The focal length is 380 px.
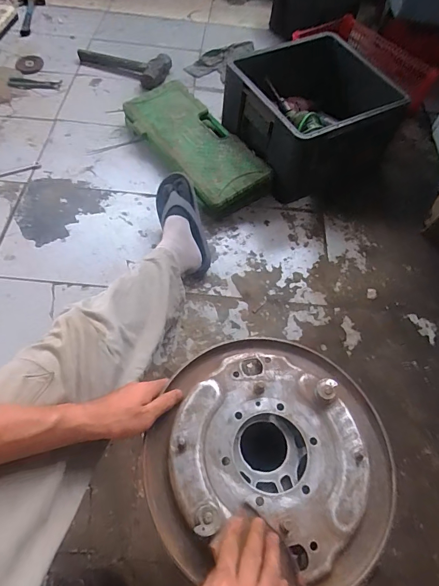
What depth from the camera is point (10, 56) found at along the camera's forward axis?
1279mm

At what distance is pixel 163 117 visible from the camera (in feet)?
3.592

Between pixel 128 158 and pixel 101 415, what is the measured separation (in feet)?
2.807

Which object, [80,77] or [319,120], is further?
[80,77]

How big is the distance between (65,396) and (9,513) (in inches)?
4.87

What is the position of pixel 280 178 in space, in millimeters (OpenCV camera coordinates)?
(159, -299, 990)

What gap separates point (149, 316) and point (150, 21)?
1.371 m

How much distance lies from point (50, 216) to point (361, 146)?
32.96 inches

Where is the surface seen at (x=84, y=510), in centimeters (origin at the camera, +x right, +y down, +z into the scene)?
(-23.4, 37.7, 65.9)

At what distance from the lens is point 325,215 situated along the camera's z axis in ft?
3.385

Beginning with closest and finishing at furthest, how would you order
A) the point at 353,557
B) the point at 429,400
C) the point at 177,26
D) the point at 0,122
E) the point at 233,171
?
the point at 353,557, the point at 429,400, the point at 233,171, the point at 0,122, the point at 177,26

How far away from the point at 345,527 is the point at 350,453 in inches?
3.16

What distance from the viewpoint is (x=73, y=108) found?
1.185 m

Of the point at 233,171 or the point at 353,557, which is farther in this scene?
the point at 233,171

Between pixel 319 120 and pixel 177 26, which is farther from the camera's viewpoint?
pixel 177 26

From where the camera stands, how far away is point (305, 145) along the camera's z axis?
2.969ft

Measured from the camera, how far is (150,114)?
43.82 inches

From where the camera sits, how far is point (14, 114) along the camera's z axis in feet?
3.798

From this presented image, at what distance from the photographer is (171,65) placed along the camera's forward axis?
126.5 cm

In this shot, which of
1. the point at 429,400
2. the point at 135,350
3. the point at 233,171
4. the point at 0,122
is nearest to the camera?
the point at 135,350

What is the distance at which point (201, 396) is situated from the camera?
0.492m

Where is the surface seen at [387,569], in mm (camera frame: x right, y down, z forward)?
(284, 466, 641)

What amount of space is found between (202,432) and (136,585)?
1.119 feet
